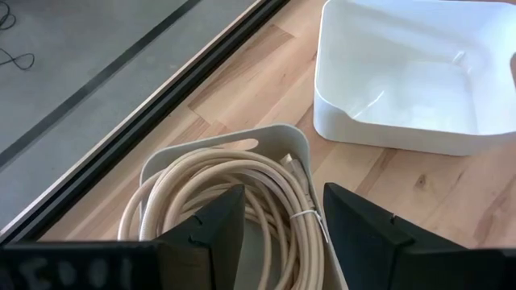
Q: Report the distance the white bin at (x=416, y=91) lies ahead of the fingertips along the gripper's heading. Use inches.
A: 8.6 in in the pointing direction.
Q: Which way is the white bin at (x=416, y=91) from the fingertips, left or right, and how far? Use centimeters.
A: Best guess: 17.5 cm to the right.
